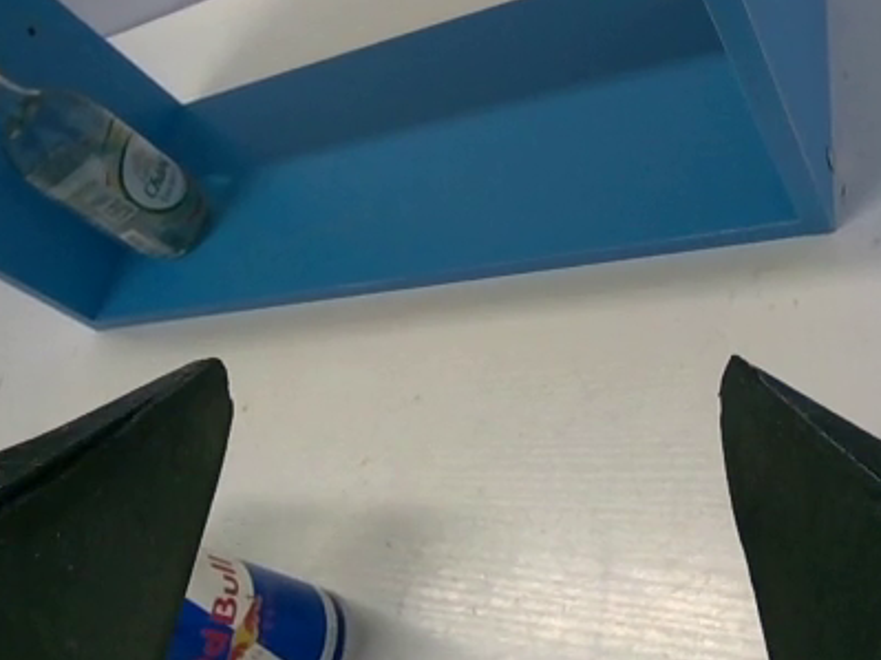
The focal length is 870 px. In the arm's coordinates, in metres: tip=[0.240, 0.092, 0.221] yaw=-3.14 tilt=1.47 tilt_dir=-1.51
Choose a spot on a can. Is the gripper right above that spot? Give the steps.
Can: pixel (259, 634)
Going straight down, the gripper lands at: (798, 620)
Error right in the picture: about -0.202 m
Error up in the picture: about 0.003 m
Picture right, in the arm's axes = (cos(yaw), sin(yaw)) = (cos(-3.14), sin(-3.14)) = (-1.000, -0.002)
Picture up, in the arm's axes = (-sin(yaw), cos(yaw)) = (0.002, -1.000)
Move = error right * picture right + error up * picture up = -0.202 * (-1.000, -0.002) + 0.003 * (0.002, -1.000) = (0.202, -0.003) m
New position = tip + move = (0.240, 0.092) + (0.202, -0.003) = (0.442, 0.089) m
Length of the move = sqrt(0.202^2 + (-0.003)^2) = 0.202 m
Lined up (within 0.02 m)? 0.202 >= 0.02, so no
